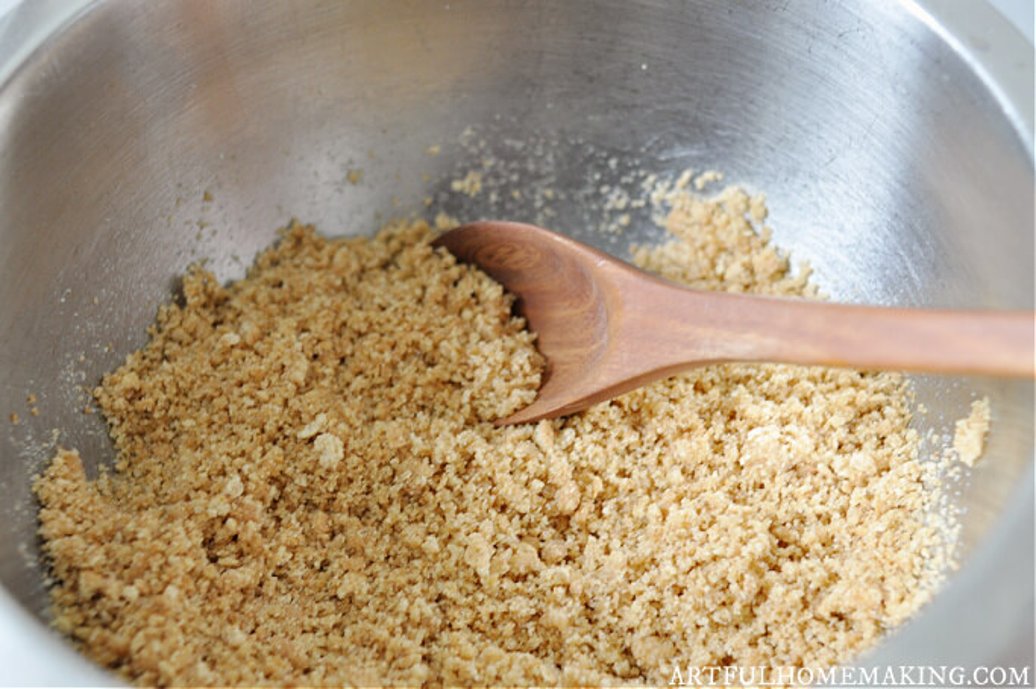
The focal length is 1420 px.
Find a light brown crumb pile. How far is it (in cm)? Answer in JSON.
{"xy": [973, 433], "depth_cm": 31.8}
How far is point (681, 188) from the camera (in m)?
0.397
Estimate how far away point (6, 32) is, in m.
0.325
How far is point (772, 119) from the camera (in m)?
0.377
